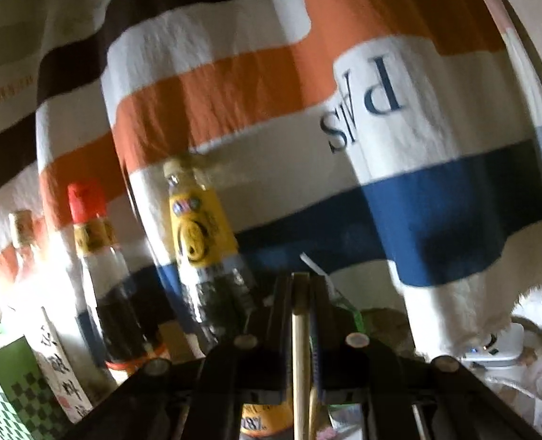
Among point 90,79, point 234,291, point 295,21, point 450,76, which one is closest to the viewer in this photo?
point 450,76

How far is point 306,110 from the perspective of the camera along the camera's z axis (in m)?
0.234

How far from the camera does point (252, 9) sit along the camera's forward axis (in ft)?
0.718

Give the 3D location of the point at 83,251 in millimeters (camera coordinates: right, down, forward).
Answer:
(-161, 28, 209)

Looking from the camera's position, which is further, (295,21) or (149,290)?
(149,290)

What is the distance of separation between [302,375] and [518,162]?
0.208 m

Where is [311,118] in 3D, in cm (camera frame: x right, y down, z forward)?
(3.4, -8.6, 23.5)

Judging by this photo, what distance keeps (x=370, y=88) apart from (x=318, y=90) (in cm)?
9.6

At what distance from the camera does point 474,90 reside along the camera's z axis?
0.155 metres

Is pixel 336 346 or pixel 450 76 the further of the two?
pixel 450 76

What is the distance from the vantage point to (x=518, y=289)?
0.480 feet

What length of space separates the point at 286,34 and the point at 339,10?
0.332ft

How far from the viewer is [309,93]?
23.1 cm

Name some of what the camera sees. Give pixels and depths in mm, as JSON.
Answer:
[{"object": "striped cloth backdrop", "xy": [255, 78], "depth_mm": 223}, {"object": "single wooden chopstick", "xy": [301, 388], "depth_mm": 112}]

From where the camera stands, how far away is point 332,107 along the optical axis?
0.226m

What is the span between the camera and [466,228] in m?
0.131

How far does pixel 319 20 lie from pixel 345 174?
0.126 meters

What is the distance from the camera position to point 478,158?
5.38 inches
